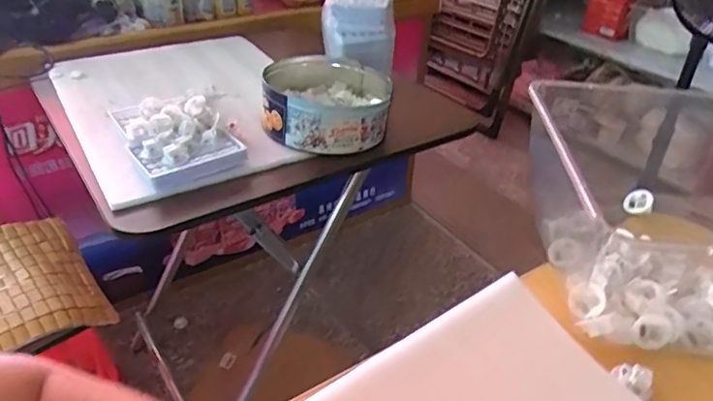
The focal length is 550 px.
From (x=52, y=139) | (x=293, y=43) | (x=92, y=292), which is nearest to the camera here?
(x=92, y=292)

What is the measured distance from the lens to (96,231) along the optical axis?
124.3 centimetres

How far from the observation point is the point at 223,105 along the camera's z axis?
89.6 cm

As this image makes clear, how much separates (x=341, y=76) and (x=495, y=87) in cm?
146.9

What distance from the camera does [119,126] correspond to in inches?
29.84

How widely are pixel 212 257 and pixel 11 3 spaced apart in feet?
2.474

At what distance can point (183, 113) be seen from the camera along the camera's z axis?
0.734 m

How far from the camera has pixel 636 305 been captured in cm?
49.3

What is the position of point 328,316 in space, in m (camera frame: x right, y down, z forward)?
(-0.078, 0.325, 1.541)

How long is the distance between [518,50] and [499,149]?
39.7 centimetres

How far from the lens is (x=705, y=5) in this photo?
1152 mm

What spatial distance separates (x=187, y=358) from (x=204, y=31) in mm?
741

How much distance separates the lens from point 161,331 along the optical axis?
4.556 feet

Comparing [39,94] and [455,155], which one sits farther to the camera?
[455,155]

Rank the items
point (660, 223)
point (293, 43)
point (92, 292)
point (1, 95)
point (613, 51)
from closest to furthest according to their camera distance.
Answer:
1. point (660, 223)
2. point (92, 292)
3. point (1, 95)
4. point (293, 43)
5. point (613, 51)

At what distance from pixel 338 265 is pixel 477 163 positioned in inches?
32.78

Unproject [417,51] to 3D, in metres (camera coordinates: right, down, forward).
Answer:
(0.169, -0.416, 1.533)

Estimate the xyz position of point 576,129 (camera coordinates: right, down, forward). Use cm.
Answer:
(88.4, -28.6, 220.0)

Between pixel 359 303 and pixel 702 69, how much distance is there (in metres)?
1.328

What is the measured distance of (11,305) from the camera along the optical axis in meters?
0.830

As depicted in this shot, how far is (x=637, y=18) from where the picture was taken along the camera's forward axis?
2.046 metres

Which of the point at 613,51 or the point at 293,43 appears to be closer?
the point at 293,43

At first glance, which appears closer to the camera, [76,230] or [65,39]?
[65,39]
